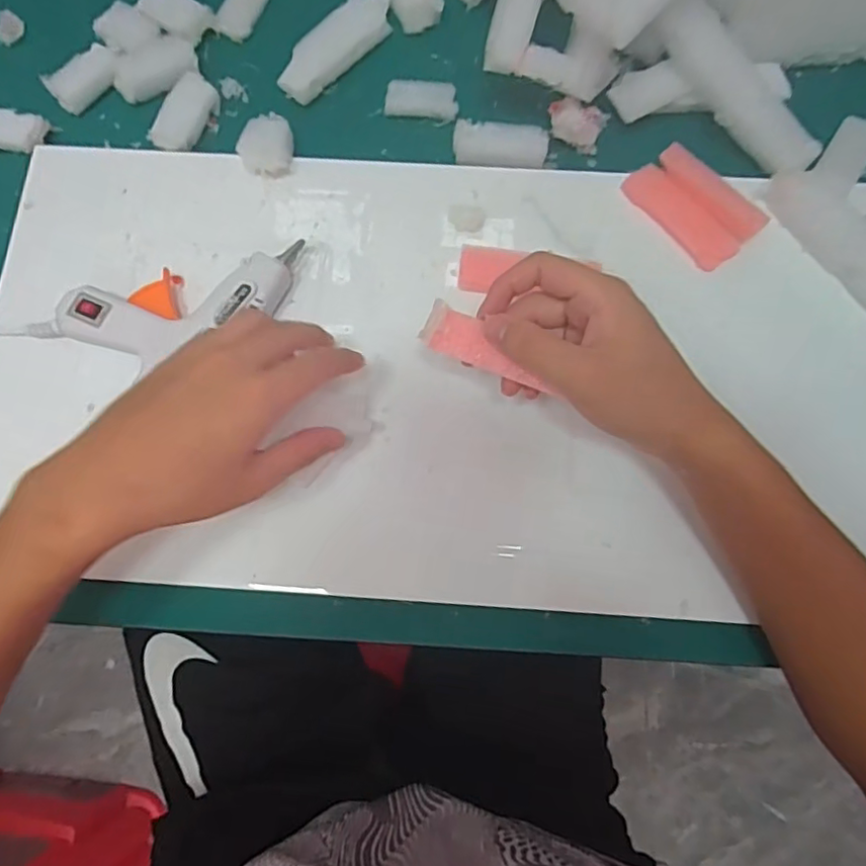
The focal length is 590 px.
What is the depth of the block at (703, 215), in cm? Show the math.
Opposite edges: (644, 166), (735, 254)
Actual span ≈ 8.5 cm
Span in pixels = √((735 − 644)² + (254 − 166)²) = 127 px
Distance = focal length × actual span ÷ span in pixels = 590 × 8.5 ÷ 127 = 39.5 cm
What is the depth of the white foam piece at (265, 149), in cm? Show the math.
Opposite edges: (271, 112), (271, 177)
Actual span ≈ 4.6 cm
Span in pixels = 177 − 112 = 65 px
Distance = focal length × actual span ÷ span in pixels = 590 × 4.6 ÷ 65 = 41.8 cm
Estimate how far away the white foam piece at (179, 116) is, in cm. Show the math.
Opposite edges: (209, 82), (158, 148)
Actual span ≈ 6.1 cm
Span in pixels = √((209 − 158)² + (148 − 82)²) = 83 px
Distance = focal length × actual span ÷ span in pixels = 590 × 6.1 ÷ 83 = 43.4 cm
